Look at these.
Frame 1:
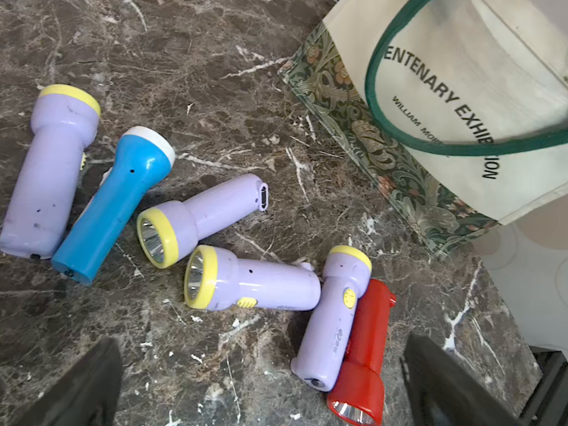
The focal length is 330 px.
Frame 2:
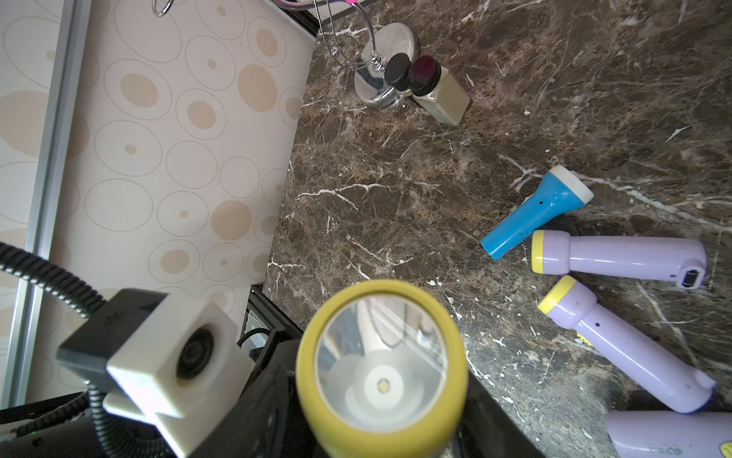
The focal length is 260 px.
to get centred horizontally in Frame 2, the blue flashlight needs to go left.
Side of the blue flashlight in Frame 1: left.
